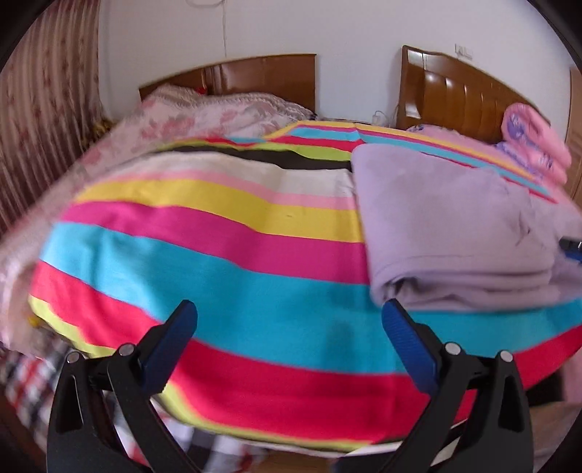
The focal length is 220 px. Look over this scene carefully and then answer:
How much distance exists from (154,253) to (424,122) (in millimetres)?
1659

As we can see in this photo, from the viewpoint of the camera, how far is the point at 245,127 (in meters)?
0.96

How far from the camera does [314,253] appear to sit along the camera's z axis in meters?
0.17

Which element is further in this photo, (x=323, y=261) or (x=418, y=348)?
(x=323, y=261)

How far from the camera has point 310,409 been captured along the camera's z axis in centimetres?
8.8

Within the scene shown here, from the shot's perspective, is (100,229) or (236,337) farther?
(100,229)

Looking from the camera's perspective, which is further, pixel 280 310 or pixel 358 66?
pixel 358 66

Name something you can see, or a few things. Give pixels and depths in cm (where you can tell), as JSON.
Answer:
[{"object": "floral quilt", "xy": [204, 112], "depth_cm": 114.3}, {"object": "striped bedspread", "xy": [219, 251], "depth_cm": 16.1}, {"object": "striped curtain", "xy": [39, 119]}]

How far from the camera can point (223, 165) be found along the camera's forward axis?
0.26 meters

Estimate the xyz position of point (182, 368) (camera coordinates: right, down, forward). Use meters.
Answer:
(-0.059, 0.071, 0.100)

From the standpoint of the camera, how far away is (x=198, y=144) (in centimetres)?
33.3

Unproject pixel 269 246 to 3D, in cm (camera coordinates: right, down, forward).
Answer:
(-1.6, 0.6, 17.6)

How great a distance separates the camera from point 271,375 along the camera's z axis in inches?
4.07

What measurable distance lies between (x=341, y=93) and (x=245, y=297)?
5.355 feet

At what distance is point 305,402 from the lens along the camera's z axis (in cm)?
9.2

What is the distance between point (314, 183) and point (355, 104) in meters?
1.49

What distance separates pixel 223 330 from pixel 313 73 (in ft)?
5.35

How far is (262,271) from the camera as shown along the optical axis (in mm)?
157
